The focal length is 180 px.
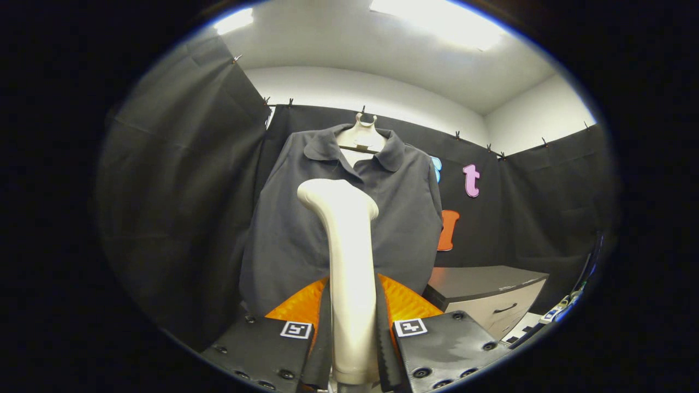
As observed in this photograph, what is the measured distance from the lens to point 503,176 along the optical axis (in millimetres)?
1174

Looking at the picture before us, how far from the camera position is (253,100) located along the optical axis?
83.6cm

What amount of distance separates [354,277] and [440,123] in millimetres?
2381

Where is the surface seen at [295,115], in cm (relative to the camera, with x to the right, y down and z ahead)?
(-44.4, -75.7, 114.5)

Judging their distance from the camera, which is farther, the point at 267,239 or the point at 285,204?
the point at 285,204

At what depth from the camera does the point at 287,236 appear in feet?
1.140

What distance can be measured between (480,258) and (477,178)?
2.368ft

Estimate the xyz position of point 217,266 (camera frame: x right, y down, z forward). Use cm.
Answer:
(-66.6, 35.0, 63.1)

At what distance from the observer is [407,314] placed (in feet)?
0.256

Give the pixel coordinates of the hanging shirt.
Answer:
(284, 229)

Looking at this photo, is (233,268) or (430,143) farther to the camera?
(430,143)

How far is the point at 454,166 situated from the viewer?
3.782ft

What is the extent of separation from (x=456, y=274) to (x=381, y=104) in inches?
81.42

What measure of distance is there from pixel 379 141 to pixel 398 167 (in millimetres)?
110

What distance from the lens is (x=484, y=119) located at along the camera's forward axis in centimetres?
193.3

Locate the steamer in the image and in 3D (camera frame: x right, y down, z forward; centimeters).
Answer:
(349, 262), at (-0.3, 4.7, 11.9)

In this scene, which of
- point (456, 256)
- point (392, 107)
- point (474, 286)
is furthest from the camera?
point (392, 107)

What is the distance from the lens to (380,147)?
448 millimetres

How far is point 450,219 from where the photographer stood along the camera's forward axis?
3.610 ft
